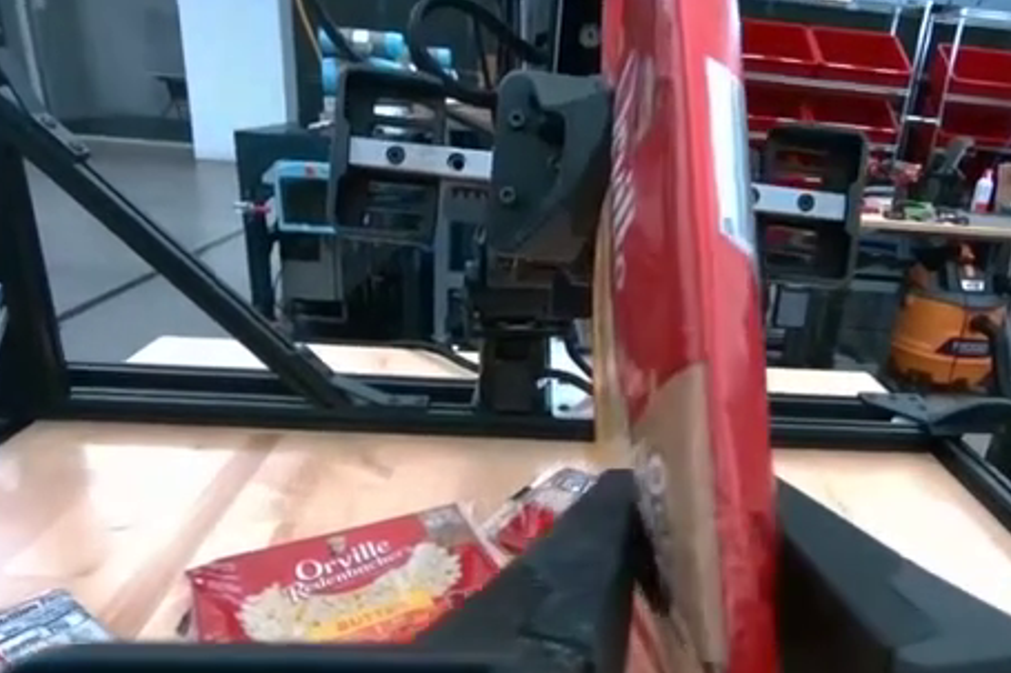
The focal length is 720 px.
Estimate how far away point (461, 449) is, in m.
0.538
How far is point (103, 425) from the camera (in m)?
0.523
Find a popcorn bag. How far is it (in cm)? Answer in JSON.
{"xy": [363, 583], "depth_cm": 37.6}
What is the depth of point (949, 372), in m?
2.795
